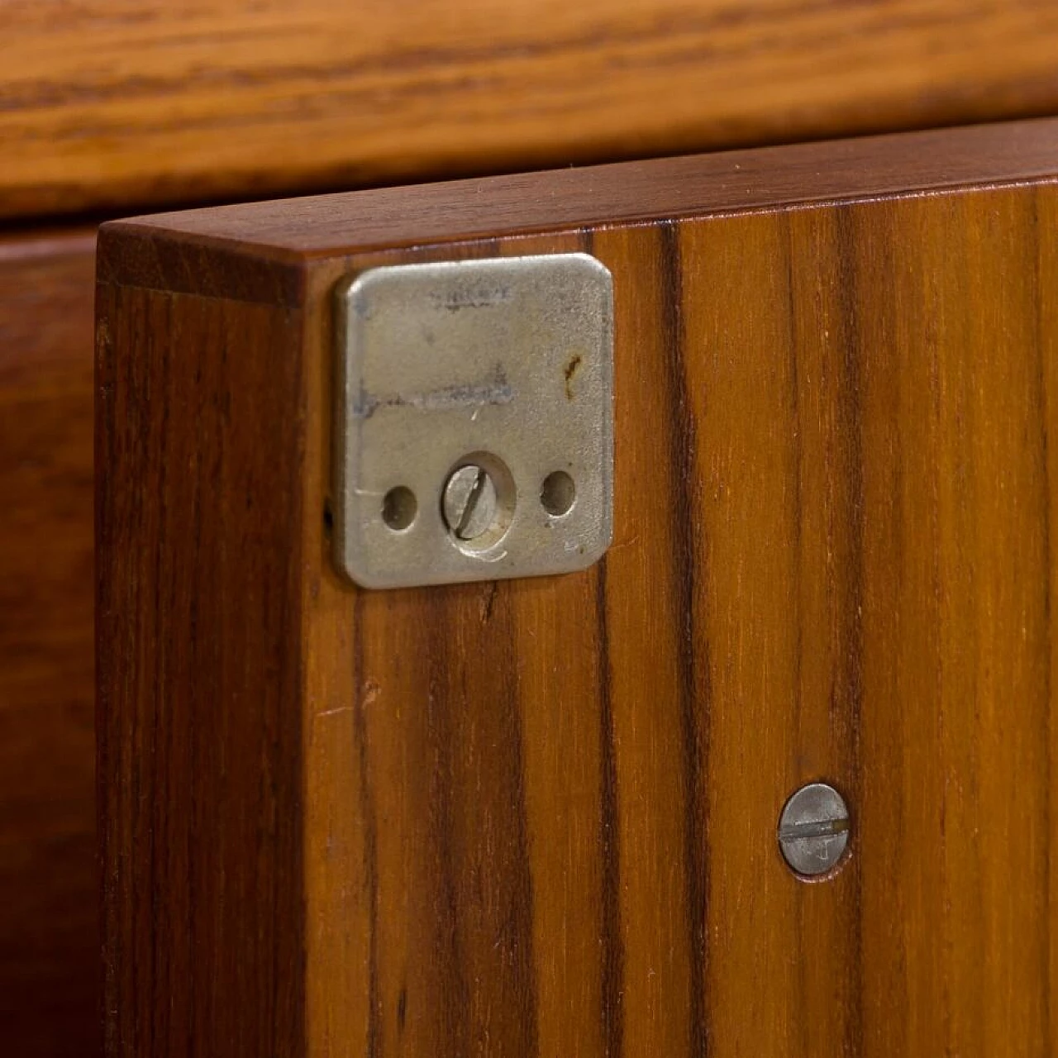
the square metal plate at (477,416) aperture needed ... 29 millimeters
